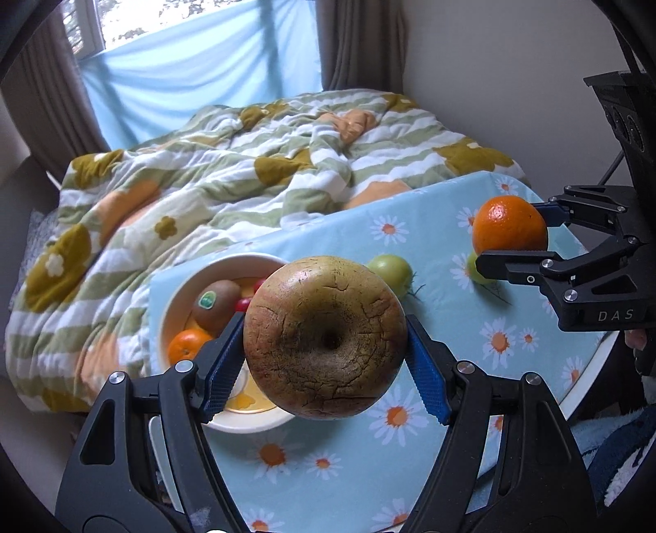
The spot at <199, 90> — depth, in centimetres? 103.9 centimetres
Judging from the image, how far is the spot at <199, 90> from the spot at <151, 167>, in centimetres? 73.8 centimetres
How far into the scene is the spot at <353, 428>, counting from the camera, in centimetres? 20.6 centimetres
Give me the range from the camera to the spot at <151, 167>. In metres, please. 0.632 metres
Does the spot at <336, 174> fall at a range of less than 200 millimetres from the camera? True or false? False
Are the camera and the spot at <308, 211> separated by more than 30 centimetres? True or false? True
